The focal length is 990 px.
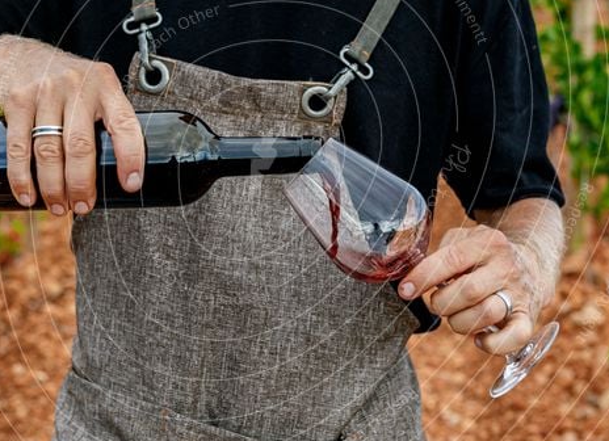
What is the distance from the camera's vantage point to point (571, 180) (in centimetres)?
449

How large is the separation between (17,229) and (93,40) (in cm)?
301

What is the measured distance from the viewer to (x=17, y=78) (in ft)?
3.35

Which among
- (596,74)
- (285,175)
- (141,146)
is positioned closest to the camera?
(141,146)

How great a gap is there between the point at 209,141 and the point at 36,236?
3367 millimetres

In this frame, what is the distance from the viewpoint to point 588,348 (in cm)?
364

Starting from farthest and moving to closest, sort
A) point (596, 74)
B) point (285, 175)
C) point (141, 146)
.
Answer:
point (596, 74) > point (285, 175) > point (141, 146)

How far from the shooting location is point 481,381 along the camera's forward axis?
3534 millimetres

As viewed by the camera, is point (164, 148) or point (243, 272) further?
point (243, 272)

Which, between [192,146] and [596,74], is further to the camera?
[596,74]

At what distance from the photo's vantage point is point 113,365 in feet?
4.54

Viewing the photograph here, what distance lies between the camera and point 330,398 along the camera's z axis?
141cm

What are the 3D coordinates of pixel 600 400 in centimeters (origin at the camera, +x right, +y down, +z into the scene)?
(97, 59, 332)

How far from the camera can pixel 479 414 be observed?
3.20 m

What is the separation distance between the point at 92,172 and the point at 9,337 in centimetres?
274

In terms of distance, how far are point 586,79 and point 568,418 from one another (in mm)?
1254

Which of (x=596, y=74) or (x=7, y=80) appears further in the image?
(x=596, y=74)

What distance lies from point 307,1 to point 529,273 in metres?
0.46

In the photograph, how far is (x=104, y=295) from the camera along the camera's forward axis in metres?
1.38

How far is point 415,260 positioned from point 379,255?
0.05 meters

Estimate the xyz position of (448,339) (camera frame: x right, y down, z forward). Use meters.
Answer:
(0.51, 0.42, 3.57)

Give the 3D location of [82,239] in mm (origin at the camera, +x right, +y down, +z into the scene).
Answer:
(-314, 27, 1387)

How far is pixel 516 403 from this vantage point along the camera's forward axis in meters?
3.32
